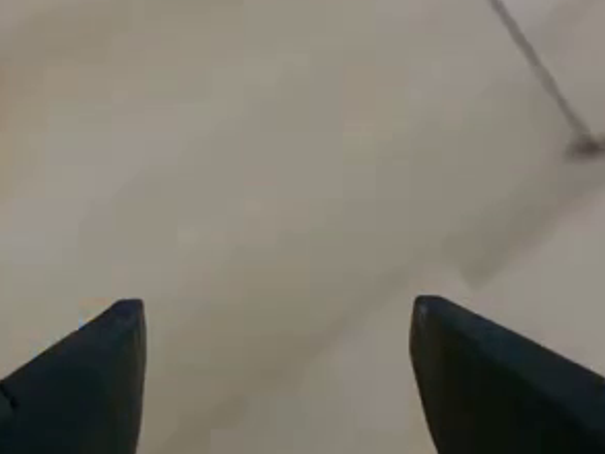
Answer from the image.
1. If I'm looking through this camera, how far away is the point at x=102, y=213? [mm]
216 millimetres
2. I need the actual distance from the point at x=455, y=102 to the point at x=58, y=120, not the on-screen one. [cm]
14.3 centimetres
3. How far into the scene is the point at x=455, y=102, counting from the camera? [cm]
25.4 centimetres
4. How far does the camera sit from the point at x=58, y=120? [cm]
21.5 centimetres
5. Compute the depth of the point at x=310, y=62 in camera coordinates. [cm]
24.1 centimetres
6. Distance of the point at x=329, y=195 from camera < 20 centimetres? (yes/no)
no
